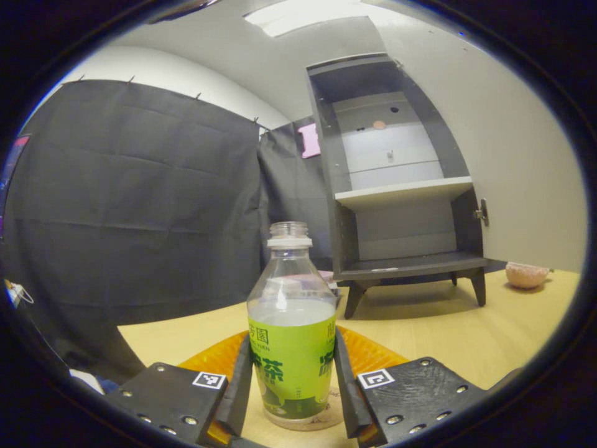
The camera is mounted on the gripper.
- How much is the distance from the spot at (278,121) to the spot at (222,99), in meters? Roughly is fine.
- It's about 1.0 metres.
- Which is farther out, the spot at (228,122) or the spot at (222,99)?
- The spot at (222,99) is further.
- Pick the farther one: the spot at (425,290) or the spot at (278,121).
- Farther: the spot at (278,121)
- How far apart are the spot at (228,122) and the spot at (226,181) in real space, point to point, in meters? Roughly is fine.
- It comes to 0.6 metres.
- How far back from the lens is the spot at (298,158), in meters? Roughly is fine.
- I'd estimate 1.3 metres.
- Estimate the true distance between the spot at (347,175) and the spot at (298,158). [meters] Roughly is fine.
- My estimate is 0.7 metres.
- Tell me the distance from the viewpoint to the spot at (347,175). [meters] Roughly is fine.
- The spot at (347,175) sits about 0.7 metres away.
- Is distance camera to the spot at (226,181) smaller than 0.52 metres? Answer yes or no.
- no
